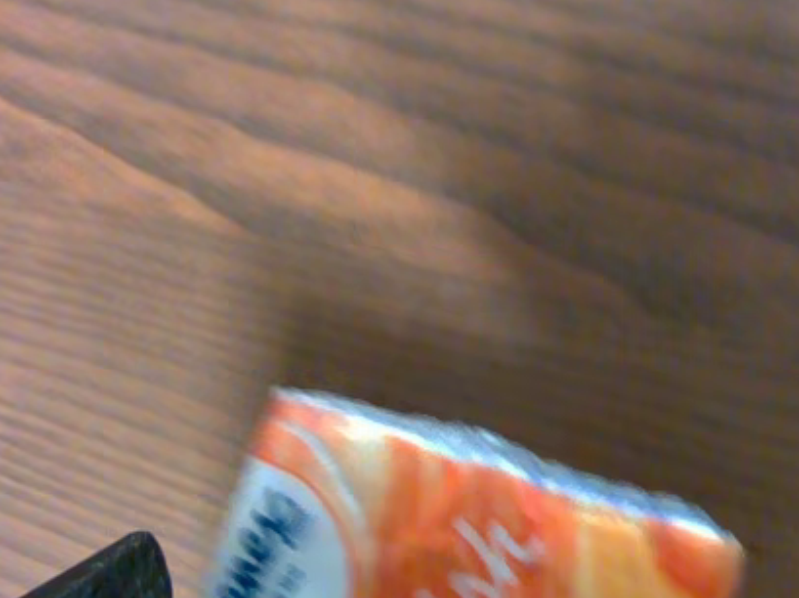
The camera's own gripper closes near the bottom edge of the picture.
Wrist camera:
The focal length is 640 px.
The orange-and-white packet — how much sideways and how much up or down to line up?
Left by 0.4 cm, then up by 1.0 cm

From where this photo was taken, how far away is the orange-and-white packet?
Around 8.3 cm

